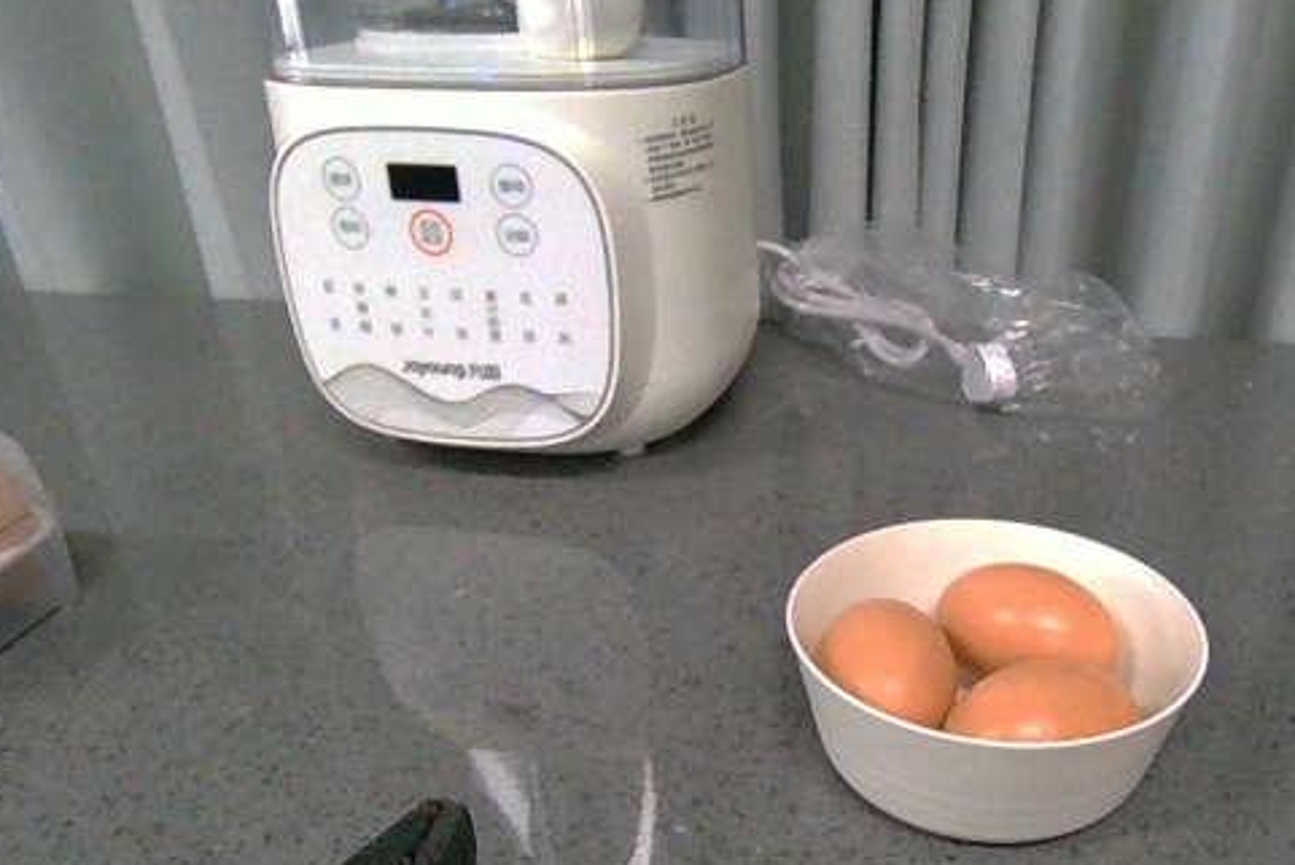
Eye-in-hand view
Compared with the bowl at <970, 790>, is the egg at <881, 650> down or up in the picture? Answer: up
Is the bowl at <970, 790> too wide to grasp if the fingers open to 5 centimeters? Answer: Yes.
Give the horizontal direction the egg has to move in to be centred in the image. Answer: left
